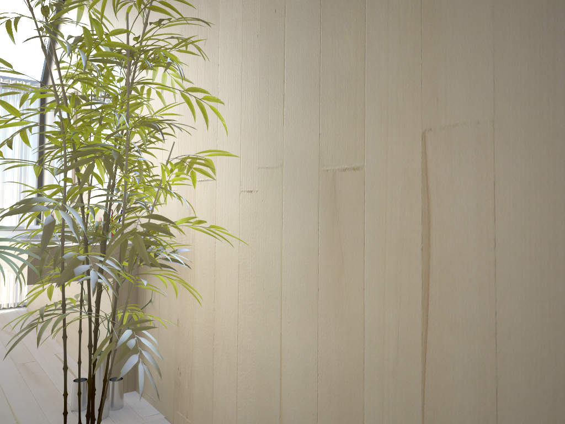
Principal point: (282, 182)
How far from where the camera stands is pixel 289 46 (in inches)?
62.6

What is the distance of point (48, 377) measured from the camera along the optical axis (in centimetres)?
275

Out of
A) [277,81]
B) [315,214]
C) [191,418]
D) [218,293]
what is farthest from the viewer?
[191,418]

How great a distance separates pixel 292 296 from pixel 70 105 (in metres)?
0.84

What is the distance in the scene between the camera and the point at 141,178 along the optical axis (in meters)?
1.50

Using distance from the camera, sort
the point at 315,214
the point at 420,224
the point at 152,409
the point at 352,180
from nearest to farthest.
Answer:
1. the point at 420,224
2. the point at 352,180
3. the point at 315,214
4. the point at 152,409

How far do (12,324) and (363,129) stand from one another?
3782 millimetres

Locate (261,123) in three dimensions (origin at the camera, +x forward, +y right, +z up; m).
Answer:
(1.70, -0.07, 0.20)

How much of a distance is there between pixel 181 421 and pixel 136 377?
21.9 inches

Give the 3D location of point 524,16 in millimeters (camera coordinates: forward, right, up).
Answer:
(967, 480, 329)

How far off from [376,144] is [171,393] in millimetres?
1594

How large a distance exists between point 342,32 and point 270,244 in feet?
2.34

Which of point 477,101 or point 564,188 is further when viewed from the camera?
point 477,101

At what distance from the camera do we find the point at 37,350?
326 cm

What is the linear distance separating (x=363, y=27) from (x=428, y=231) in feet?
1.90

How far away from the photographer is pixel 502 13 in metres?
1.00

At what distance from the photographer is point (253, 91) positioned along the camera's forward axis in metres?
1.75

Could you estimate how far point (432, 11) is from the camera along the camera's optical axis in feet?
3.76

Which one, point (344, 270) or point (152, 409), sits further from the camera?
point (152, 409)

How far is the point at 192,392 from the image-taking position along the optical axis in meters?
2.05

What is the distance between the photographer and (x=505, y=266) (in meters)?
0.98

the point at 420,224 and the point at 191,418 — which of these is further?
the point at 191,418

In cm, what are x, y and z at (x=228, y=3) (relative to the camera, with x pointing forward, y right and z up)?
(192, -21, 71)
